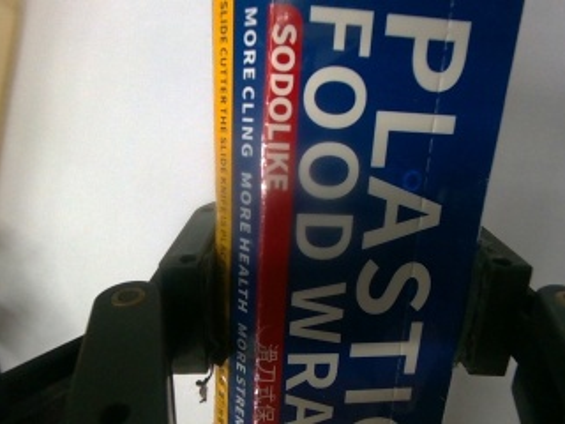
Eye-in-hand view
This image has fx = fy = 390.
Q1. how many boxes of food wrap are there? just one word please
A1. one

Q2. How far is the box located at (x=373, y=177) from where the picture was taken?
A2. About 7.1 centimeters.

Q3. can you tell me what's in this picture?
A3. a blue box of plastic food wrap with red and yellow stripes sits between the black jaws of a gripper, against a plain whitish background.

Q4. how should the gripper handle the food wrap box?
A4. hold it by its sides with a gentle, even squeeze so the box doesn't get crushed.

Q5. Depth to point (x=444, y=25), please.
A5. 6.4 centimeters.

